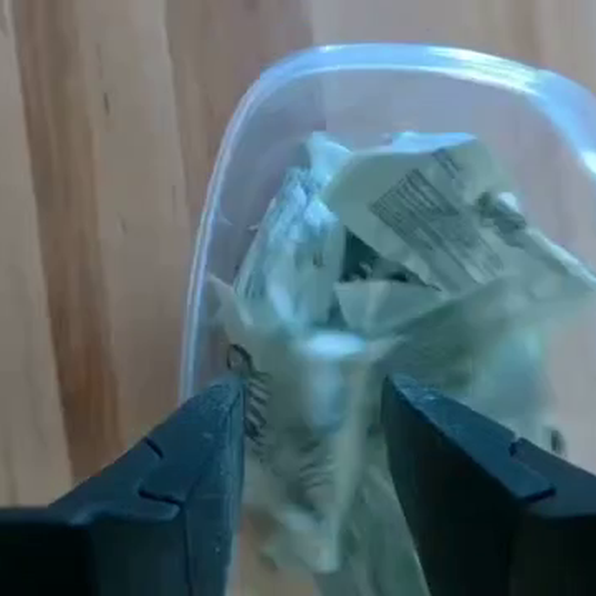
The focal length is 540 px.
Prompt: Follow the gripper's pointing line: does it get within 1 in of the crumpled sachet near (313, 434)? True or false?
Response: True

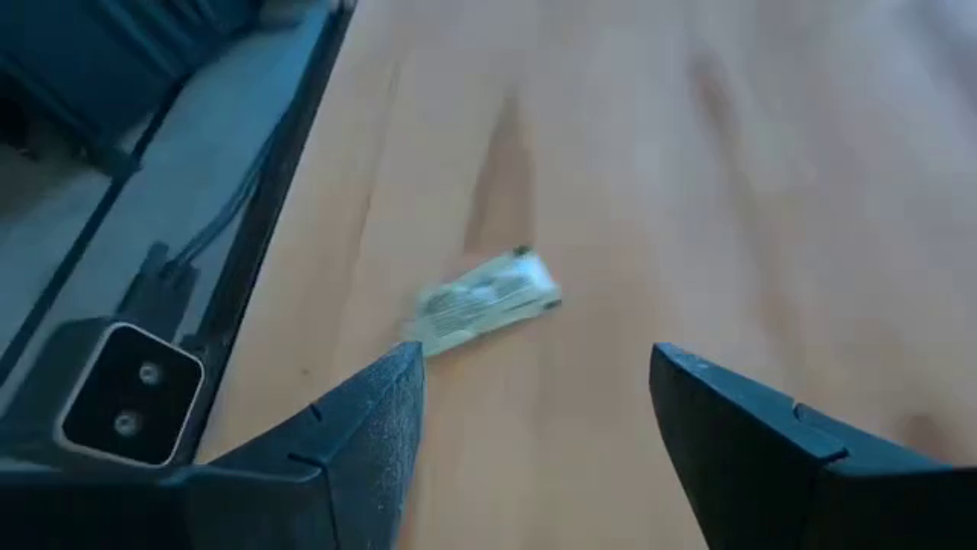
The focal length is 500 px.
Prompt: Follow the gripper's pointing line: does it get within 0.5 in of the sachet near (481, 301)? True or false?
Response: False

